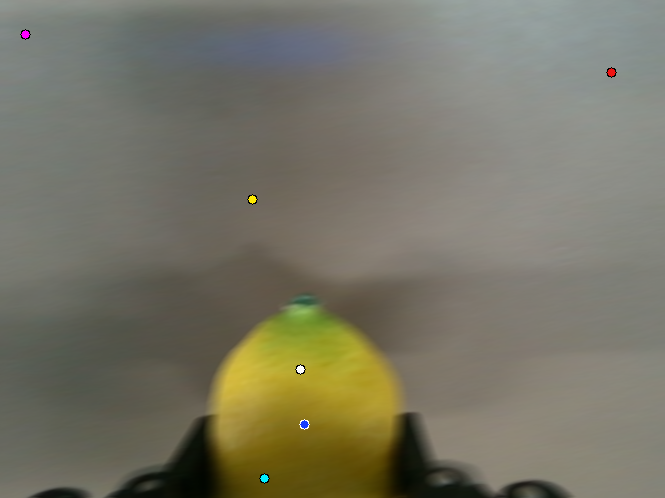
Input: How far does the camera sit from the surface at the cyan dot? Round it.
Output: 13 centimeters
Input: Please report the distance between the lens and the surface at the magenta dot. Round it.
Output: 16 centimeters
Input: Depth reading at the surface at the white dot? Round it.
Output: 14 centimeters
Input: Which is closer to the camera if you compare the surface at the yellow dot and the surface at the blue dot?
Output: the surface at the blue dot
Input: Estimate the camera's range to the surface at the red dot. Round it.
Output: 16 centimeters
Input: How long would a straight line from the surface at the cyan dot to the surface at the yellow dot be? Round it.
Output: 10 centimeters
